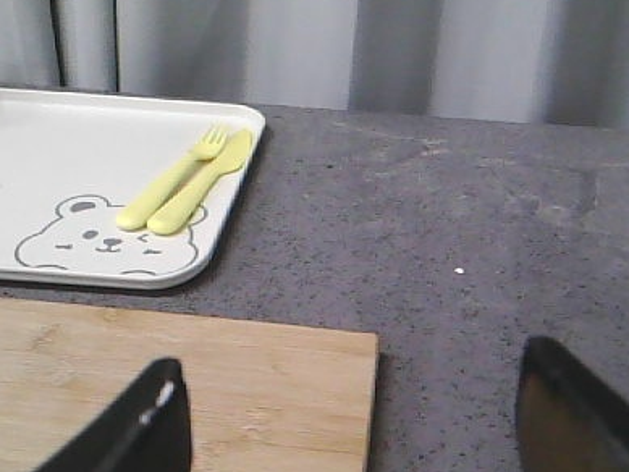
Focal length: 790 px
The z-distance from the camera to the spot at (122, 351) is 0.414 m.
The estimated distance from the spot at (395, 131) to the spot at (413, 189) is 0.105 m.
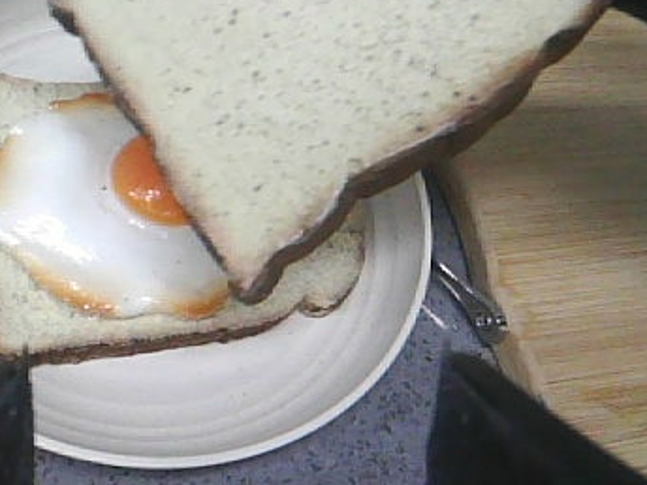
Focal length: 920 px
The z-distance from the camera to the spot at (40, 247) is 0.282 m.
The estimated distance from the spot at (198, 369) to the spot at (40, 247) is 0.065 m.
